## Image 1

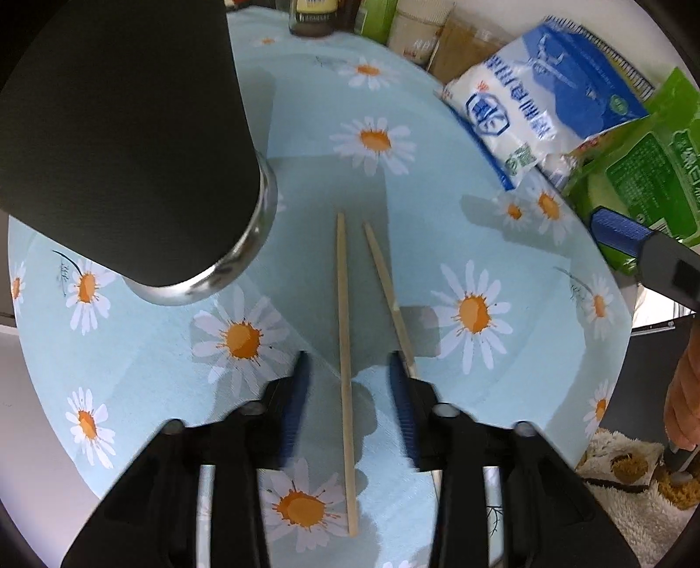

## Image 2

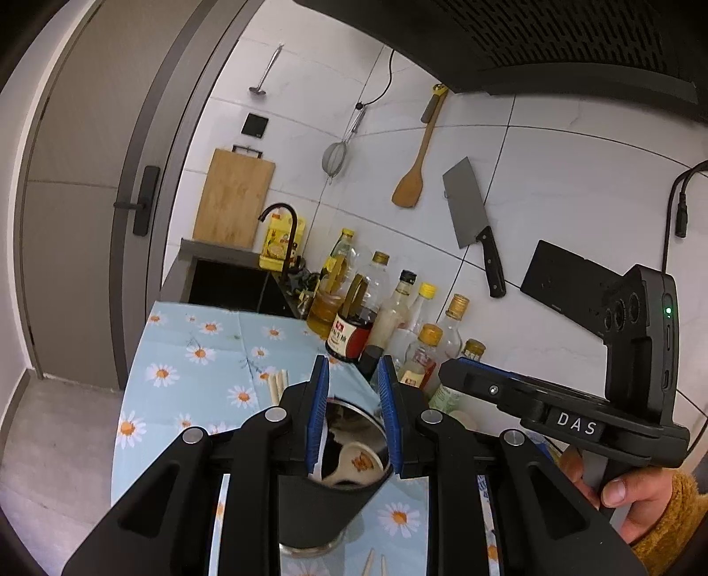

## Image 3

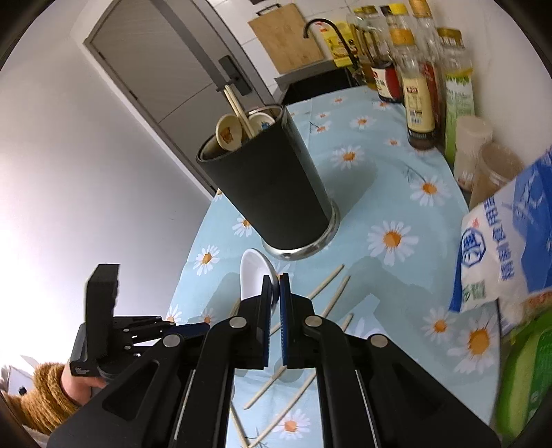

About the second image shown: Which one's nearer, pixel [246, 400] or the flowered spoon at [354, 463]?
the flowered spoon at [354, 463]
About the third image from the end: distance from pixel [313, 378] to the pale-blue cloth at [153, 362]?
9.6 cm
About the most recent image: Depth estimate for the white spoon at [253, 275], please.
13.6 cm
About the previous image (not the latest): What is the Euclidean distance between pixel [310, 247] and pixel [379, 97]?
67.1 cm
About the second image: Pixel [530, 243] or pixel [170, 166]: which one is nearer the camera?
pixel [530, 243]
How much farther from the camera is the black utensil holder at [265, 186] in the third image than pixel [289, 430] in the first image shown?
11.7 cm
